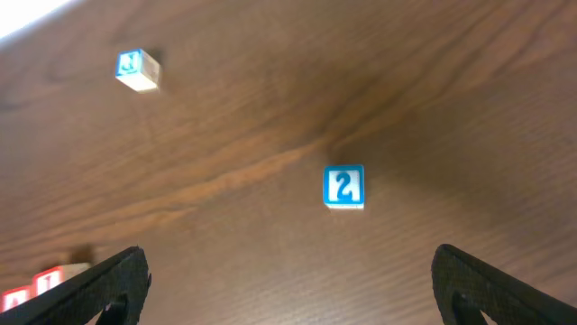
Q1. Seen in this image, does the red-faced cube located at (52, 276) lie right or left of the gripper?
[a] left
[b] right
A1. a

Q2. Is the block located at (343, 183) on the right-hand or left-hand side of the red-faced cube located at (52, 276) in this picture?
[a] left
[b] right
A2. b

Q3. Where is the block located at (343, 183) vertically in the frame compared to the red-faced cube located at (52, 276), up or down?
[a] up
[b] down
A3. a

